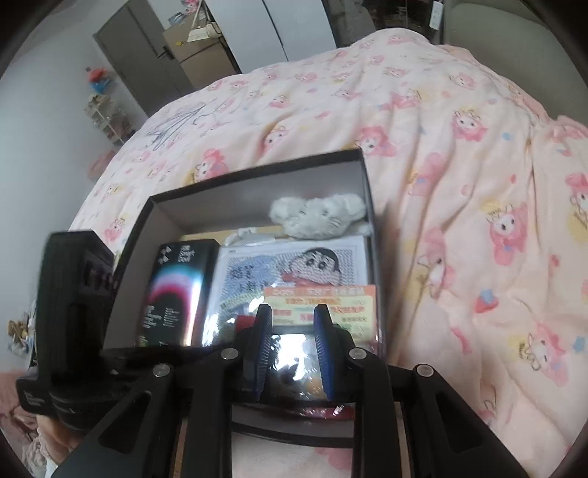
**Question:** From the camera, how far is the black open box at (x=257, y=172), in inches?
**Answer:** ~9.1 inches

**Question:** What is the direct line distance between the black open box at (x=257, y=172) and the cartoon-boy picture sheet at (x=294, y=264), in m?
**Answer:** ~0.106 metres

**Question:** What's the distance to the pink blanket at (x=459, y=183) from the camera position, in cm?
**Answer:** ~23.1 centimetres

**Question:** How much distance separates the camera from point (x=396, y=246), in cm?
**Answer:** ~22.1 centimetres

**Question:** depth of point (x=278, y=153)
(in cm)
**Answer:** ~35.0 centimetres

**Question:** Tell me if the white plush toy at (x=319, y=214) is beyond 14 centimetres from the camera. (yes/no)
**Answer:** Yes

